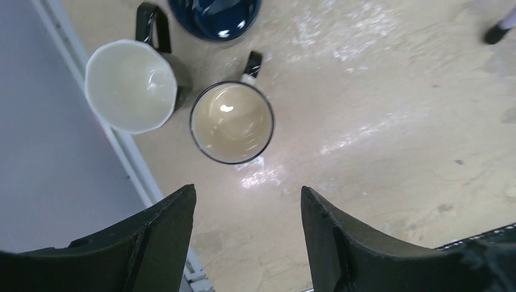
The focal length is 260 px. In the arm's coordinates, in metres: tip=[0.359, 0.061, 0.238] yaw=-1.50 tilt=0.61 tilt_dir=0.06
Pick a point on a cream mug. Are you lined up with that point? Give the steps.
Cream mug: pixel (232, 117)
Going straight down, the gripper lands at: (252, 130)
Error right in the picture ≈ -0.028 m
Error up in the picture ≈ 0.017 m
Picture right, in the arm's axes = (cos(yaw), sin(yaw)) = (cos(-1.50), sin(-1.50)) = (0.071, -0.997)
Picture up, in the arm's axes = (-sin(yaw), cos(yaw)) = (0.997, 0.071)
Move = error right × picture right + error up × picture up = -0.028 × (0.071, -0.997) + 0.017 × (0.997, 0.071) = (0.015, 0.029) m
Goal = tip + move = (0.359, 0.061) + (0.015, 0.029) = (0.374, 0.090) m
Length of the move = √(0.015² + 0.029²) = 0.033 m
Lined up (within 0.02 m)? 0.033 ≥ 0.02, so no
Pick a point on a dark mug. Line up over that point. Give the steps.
Dark mug: pixel (217, 20)
Going straight down, the gripper lands at: (252, 130)
Error right in the picture ≈ -0.044 m
Error up in the picture ≈ 0.134 m
Picture right, in the arm's axes = (cos(yaw), sin(yaw)) = (cos(-1.50), sin(-1.50)) = (0.071, -0.997)
Picture up, in the arm's axes = (-sin(yaw), cos(yaw)) = (0.997, 0.071)
Move = error right × picture right + error up × picture up = -0.044 × (0.071, -0.997) + 0.134 × (0.997, 0.071) = (0.130, 0.053) m
Goal = tip + move = (0.359, 0.061) + (0.130, 0.053) = (0.489, 0.114) m
Length of the move = √(0.130² + 0.053²) = 0.140 m
Already lined up (within 0.02 m)? 0.140 ≥ 0.02, so no
